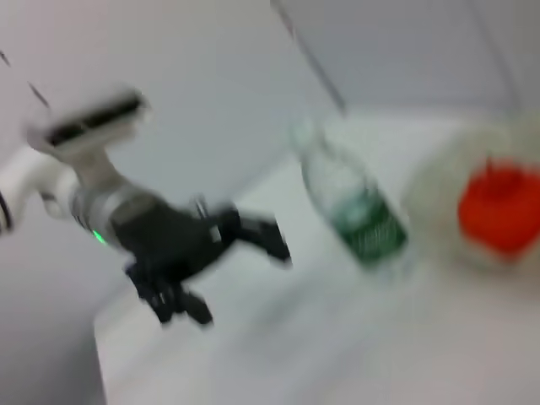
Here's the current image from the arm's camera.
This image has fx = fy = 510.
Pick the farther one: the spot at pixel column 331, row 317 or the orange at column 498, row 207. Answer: spot at pixel column 331, row 317
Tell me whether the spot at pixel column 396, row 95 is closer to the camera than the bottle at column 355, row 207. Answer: No.
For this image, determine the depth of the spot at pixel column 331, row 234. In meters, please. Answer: 0.656
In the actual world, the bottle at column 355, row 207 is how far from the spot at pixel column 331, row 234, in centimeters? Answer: 20.4
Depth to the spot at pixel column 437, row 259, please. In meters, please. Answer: 0.501
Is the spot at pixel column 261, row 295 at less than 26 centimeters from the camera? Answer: No.
